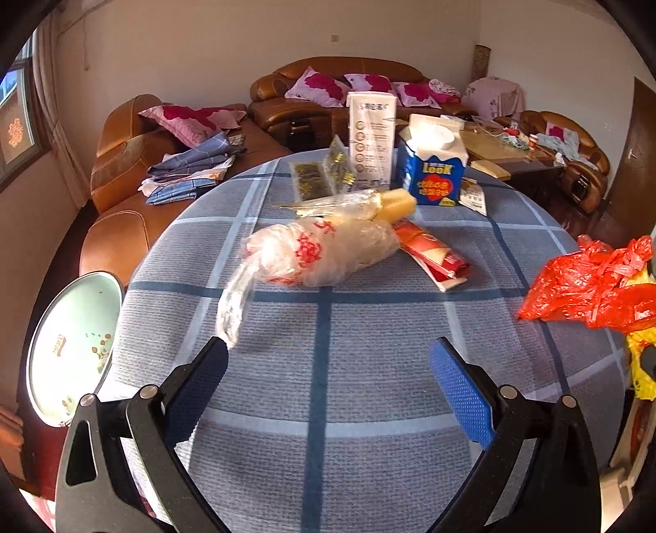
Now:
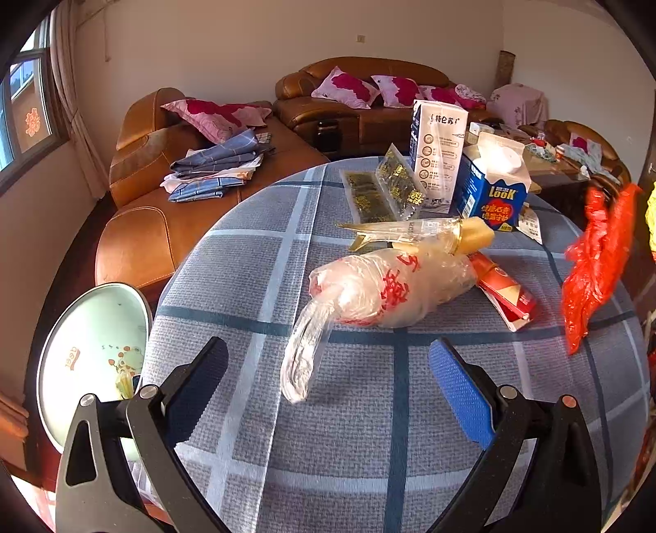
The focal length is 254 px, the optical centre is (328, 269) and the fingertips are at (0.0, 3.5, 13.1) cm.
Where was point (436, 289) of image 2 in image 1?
[355, 251]
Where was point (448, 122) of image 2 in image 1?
[377, 108]
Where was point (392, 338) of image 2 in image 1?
[318, 296]
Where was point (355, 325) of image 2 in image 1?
[280, 283]
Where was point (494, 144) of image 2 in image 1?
[427, 124]
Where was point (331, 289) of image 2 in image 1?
[257, 252]
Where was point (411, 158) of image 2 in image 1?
[348, 145]
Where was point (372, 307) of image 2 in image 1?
[290, 265]
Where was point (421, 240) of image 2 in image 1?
[341, 210]
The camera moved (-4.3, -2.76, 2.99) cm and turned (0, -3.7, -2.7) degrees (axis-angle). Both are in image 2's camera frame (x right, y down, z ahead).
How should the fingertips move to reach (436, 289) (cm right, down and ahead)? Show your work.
In image 1: (355, 251)
Lens distortion: too large to triangulate
Estimated depth ≈ 16.8 cm
Right of the camera ≈ 7.6 cm
Down from the camera ≈ 1.4 cm
Offset = (right, down, depth) - fingertips = (7.6, 1.4, 16.8) - (0.0, 3.5, 13.1) = (7.6, -2.1, 3.7) cm
Between the fingers? no
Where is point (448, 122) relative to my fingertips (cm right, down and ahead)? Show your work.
In image 1: (377, 108)
Lens distortion: too large to triangulate
Estimated depth ≈ 20.5 cm
Right of the camera ≈ 12.2 cm
Down from the camera ≈ -14.9 cm
Offset = (right, down, depth) - fingertips = (12.2, -14.9, 20.5) - (0.0, 3.5, 13.1) = (12.2, -18.4, 7.4) cm
Between the fingers? no
